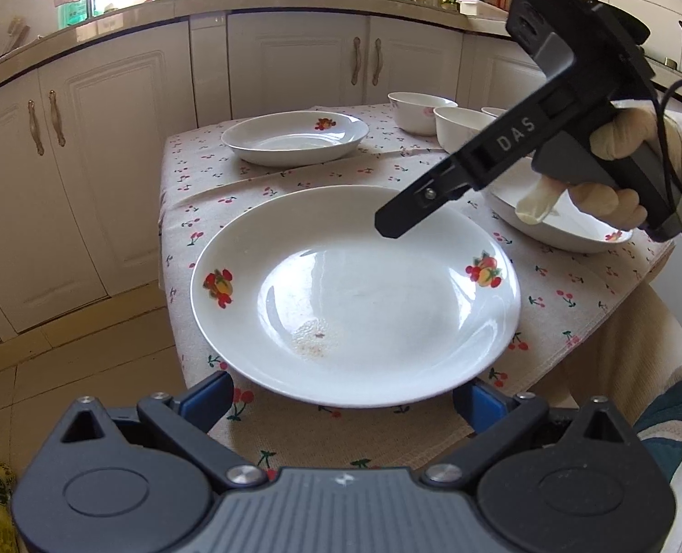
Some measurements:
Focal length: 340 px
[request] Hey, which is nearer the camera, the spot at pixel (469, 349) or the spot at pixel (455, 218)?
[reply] The spot at pixel (469, 349)
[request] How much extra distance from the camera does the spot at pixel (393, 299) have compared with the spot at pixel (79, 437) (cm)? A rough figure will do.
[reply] 14 cm
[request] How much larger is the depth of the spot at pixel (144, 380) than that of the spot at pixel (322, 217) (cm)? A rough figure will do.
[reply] 52 cm
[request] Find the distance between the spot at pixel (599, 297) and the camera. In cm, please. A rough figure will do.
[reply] 20 cm
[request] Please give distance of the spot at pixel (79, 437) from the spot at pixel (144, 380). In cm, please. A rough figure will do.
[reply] 87 cm
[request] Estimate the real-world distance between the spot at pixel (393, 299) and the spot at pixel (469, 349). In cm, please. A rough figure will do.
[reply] 6 cm
